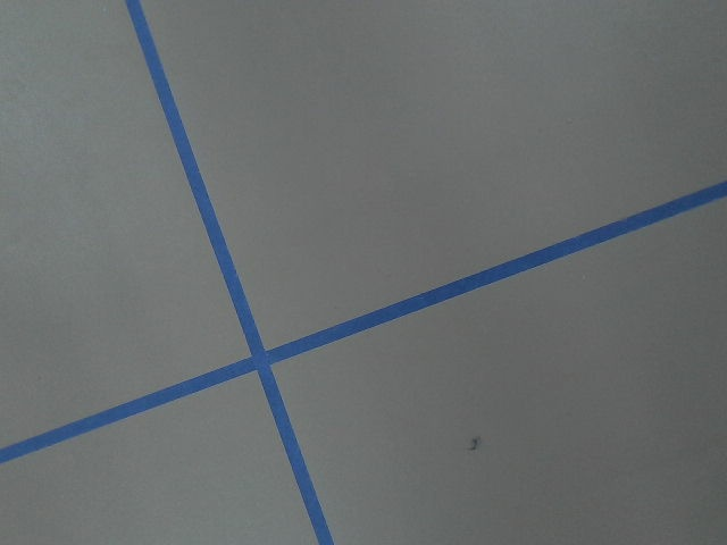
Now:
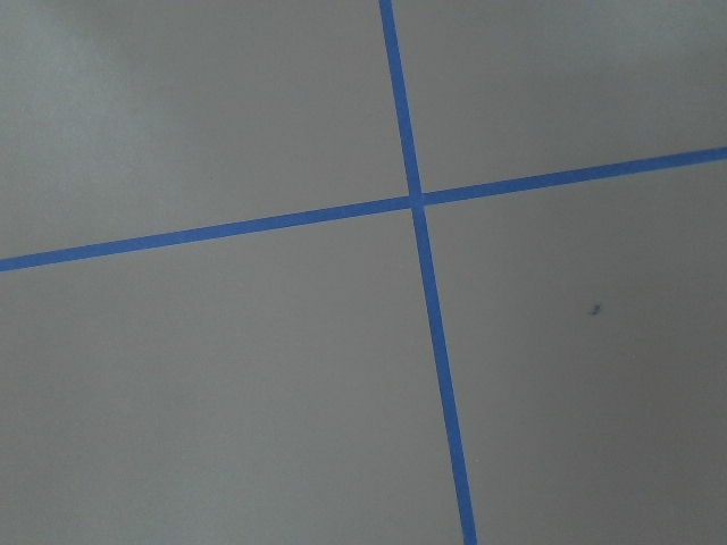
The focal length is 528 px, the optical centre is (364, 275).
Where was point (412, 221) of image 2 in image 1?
[261, 384]
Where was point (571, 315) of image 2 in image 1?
[450, 453]
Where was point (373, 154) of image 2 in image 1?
[204, 319]
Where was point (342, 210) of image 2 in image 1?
[184, 386]
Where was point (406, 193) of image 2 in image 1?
[248, 354]
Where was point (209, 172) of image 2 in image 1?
[36, 371]
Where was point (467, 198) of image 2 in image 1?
[314, 347]
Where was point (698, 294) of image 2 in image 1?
[581, 405]
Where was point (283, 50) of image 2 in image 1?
[85, 222]
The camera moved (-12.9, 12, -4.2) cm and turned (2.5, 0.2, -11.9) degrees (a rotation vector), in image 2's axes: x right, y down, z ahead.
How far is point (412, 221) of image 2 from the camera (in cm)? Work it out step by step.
Match in image 1: (261, 384)
Lens distortion: small
With the camera's turn undone = (261, 384) rotated by (-2.5, -0.2, 11.9) degrees = (235, 384)
Shift in x = 235 - 412 = -177 px
Pixels from centre = 235 - 364 = -129 px
Depth = (focal length * move right - pixels from centre * move ahead) / shift = (528 * (-12.9) - (-129) * (-4.2)) / (-177) = (-6811.2 - 541.8) / (-177) = -7353 / (-177) = 41.5 cm
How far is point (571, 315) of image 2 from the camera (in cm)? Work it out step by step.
Match in image 1: (450, 453)
Lens distortion: small
With the camera's turn undone = (450, 453) rotated by (-2.5, -0.2, 11.9) degrees = (408, 493)
Shift in y = 493 - 315 = 178 px
Pixels from centre = 493 - 275 = 218 px
Depth = (focal length * move down - pixels from centre * move ahead) / shift = (528 * 12 - 218 * (-4.2)) / 178 = (6336 - (-915.6)) / 178 = 7251.6 / 178 = 40.7 cm
